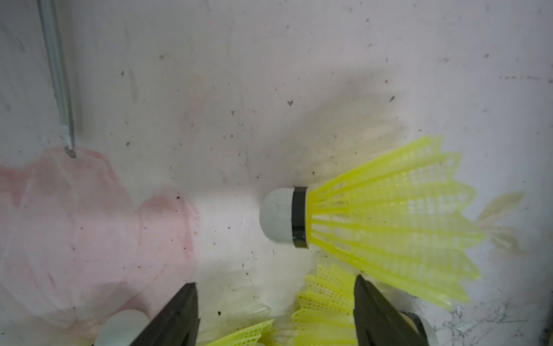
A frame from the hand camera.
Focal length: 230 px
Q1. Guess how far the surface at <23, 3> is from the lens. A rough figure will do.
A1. 9 centimetres

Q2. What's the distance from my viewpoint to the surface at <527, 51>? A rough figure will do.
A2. 11 centimetres

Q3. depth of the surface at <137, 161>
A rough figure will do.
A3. 11 centimetres

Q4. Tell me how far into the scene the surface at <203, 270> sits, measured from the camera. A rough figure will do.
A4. 13 centimetres

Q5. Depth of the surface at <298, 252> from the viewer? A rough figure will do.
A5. 13 centimetres

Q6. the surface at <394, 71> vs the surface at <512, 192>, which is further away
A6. the surface at <512, 192>

